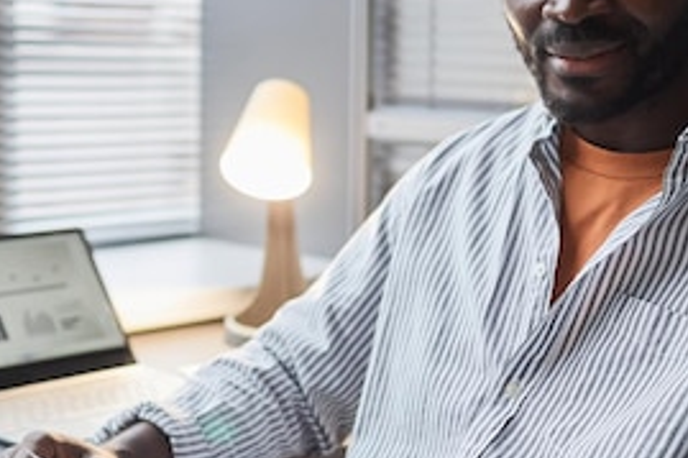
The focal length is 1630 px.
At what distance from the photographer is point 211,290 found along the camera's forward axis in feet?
7.70

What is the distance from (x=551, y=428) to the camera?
1395mm

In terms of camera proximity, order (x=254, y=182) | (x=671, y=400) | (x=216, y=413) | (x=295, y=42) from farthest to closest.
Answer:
(x=295, y=42) → (x=254, y=182) → (x=216, y=413) → (x=671, y=400)

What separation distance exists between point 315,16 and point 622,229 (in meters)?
1.22

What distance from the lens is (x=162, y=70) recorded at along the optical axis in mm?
2839

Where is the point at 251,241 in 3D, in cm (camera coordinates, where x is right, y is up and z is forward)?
(-16, -2, 278)

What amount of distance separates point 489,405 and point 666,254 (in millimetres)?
202

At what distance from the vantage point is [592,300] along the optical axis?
1.41 meters

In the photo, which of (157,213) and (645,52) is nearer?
(645,52)

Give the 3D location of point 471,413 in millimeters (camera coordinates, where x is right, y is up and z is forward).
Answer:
(114, -165, 1468)

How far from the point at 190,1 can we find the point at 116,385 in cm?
107

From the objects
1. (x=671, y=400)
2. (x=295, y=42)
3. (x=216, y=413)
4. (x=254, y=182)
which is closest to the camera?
(x=671, y=400)

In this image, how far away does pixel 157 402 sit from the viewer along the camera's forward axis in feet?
5.31

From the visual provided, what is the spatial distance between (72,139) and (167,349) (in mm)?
665

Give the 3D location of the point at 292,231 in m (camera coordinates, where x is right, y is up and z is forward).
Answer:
(-0.07, 0.00, 2.17)

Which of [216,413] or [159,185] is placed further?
[159,185]

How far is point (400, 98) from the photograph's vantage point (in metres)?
2.44

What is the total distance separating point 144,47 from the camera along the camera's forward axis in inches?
110

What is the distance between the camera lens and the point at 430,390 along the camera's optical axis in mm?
1523

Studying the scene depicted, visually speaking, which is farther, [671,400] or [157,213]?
[157,213]

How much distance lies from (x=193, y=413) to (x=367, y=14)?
981mm

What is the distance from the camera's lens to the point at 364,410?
1.61 meters

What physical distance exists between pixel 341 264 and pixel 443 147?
16cm
